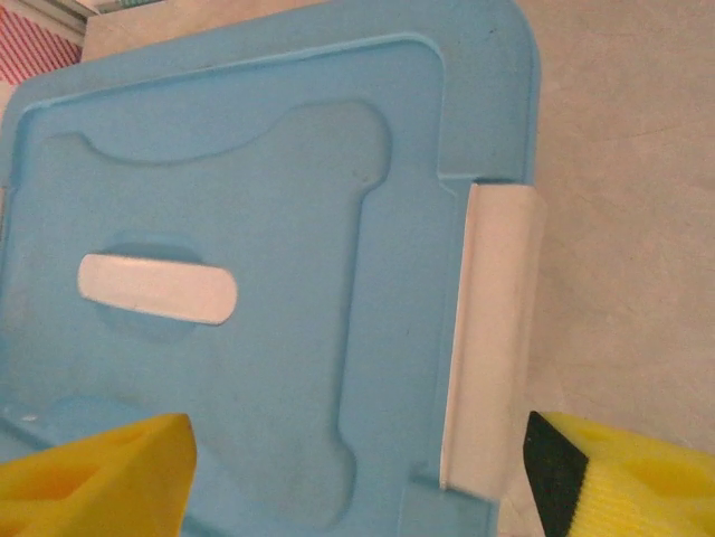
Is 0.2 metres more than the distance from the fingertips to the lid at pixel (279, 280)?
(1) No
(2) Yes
(2)
